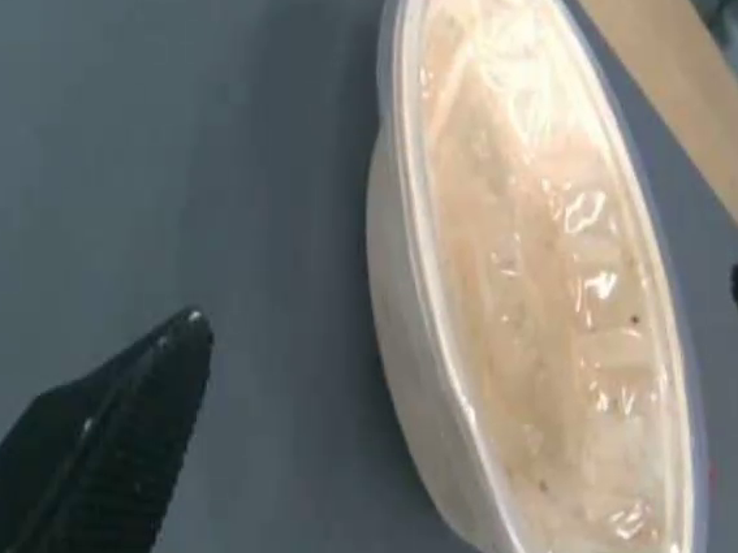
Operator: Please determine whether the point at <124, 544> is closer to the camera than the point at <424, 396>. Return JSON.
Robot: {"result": true}
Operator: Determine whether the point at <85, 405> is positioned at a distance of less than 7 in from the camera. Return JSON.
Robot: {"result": true}
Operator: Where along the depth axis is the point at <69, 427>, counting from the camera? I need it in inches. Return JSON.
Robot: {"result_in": 3.5}
